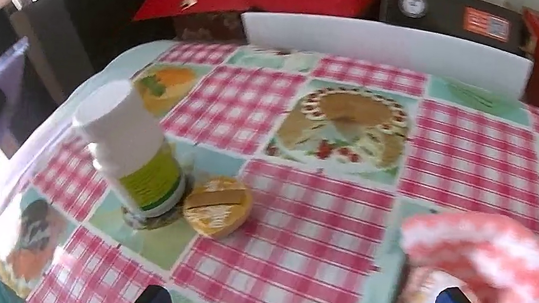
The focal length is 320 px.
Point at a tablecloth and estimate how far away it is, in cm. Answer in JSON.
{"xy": [294, 244], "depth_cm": 21.3}
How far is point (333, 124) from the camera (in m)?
0.282
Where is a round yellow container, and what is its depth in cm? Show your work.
Position in the image: (218, 210)
Edge pixels: (191, 226), (244, 184)
Size in pixels = √((244 - 191)² + (226 - 184)²) = 68 px
Actual size ≈ 4.9 cm
Distance = focal length · actual size / size in pixels = 320 · 4.9 / 68 = 23.1 cm
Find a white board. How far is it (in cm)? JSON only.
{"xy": [388, 46], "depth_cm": 36.1}
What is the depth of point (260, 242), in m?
0.217
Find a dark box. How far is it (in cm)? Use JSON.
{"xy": [449, 6], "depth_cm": 30.1}
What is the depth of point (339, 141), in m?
0.268
